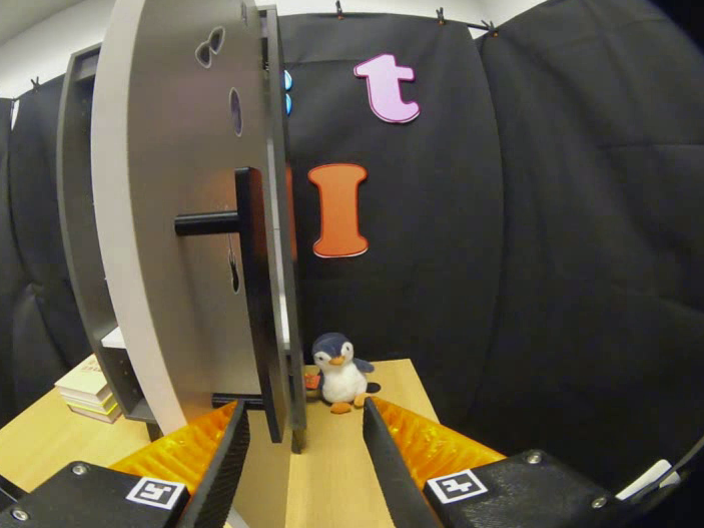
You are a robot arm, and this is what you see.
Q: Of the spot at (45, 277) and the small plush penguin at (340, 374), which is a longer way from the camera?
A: The spot at (45, 277), I'd say.
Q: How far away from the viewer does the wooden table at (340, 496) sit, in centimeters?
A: The wooden table at (340, 496) sits about 44.0 cm away.
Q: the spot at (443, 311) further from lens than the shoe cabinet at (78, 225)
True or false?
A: True.
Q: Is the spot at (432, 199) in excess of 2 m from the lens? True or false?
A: False.
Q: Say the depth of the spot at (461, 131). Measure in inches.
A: It's about 33.5 in away.
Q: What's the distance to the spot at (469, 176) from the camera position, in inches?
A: Close to 34.6 in.
